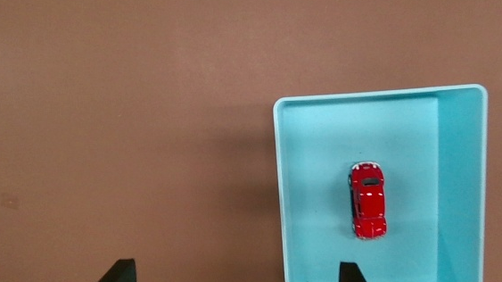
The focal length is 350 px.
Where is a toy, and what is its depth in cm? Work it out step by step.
Location: (369, 199)
Opposite edges: (365, 162), (371, 238)
Size in the image = sqrt((371 - 365)^2 + (238 - 162)^2) = 76 px
True size: about 10.8 cm
Depth = focal length * true size / size in the image = 350 * 10.8 / 76 = 49.7 cm
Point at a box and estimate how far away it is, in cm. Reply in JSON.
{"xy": [461, 196], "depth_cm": 44.0}
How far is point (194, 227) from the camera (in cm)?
52.6
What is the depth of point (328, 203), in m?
0.511
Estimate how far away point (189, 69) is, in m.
0.493
